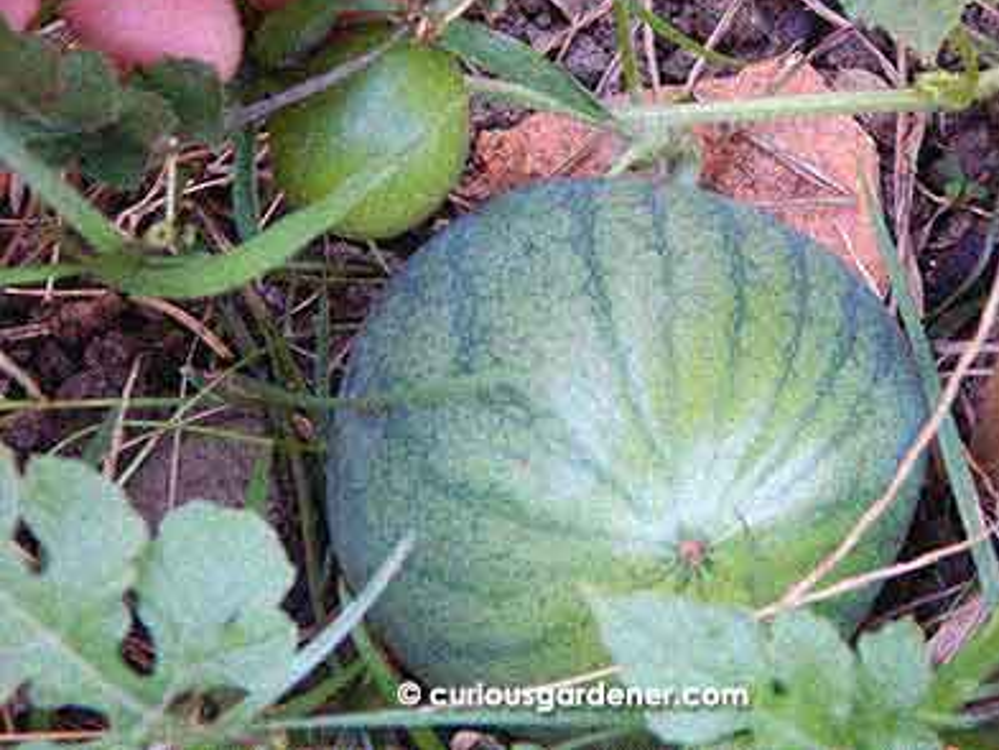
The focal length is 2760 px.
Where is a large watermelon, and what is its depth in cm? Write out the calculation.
Location: (610, 422)
Edge pixels: (330, 514), (895, 330)
Apparent size = sqrt((895 - 330)^2 + (514 - 330)^2) = 594 px
Real size: about 8.9 cm
Depth = focal length * real size / apparent size = 2760 * 8.9 / 594 = 41.4 cm
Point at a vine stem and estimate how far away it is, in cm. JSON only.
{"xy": [844, 100], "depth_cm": 45.0}
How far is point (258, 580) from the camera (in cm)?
34.9
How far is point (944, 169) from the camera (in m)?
0.504
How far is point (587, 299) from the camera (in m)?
0.418
